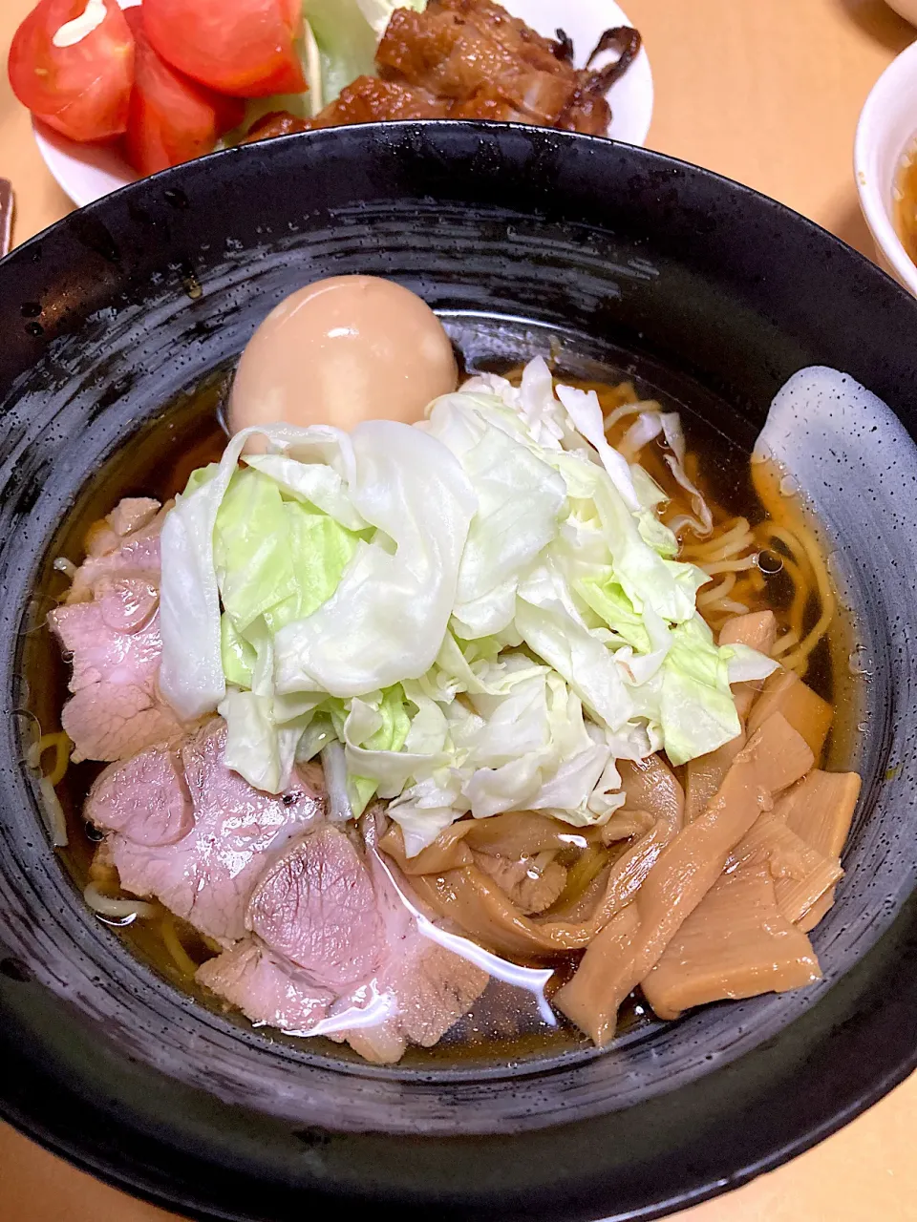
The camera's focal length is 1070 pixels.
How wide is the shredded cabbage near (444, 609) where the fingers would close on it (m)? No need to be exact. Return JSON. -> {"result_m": 0.12}
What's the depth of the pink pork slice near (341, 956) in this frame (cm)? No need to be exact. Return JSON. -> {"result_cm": 20}
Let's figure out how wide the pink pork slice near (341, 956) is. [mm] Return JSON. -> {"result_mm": 44}
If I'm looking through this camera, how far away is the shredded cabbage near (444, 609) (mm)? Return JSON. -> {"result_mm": 193}
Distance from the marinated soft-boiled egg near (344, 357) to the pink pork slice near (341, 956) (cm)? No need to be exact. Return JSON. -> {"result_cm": 12}
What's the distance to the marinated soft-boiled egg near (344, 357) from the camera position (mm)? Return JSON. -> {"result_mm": 221}
